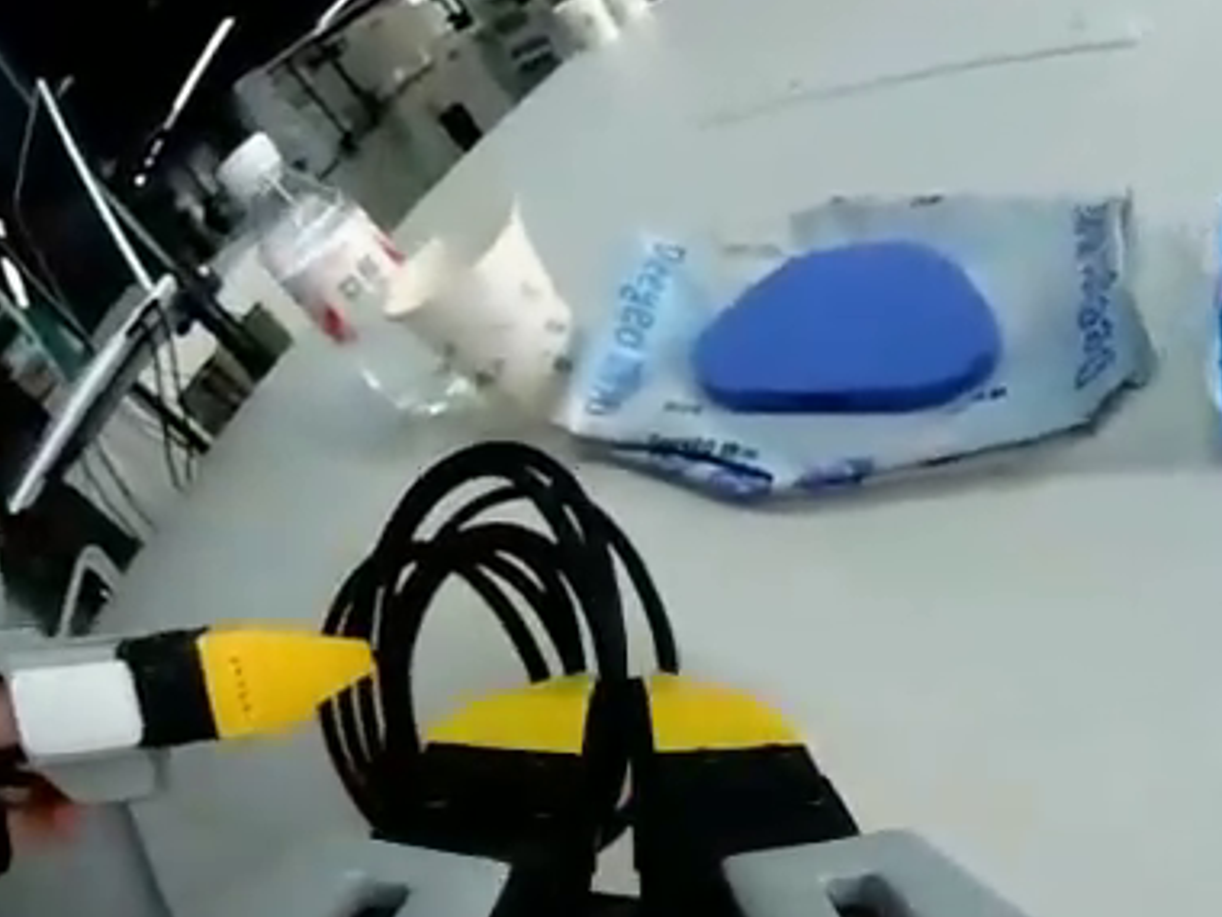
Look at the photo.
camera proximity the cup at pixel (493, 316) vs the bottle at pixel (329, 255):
cup
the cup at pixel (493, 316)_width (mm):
55
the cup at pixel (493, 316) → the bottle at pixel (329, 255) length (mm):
105
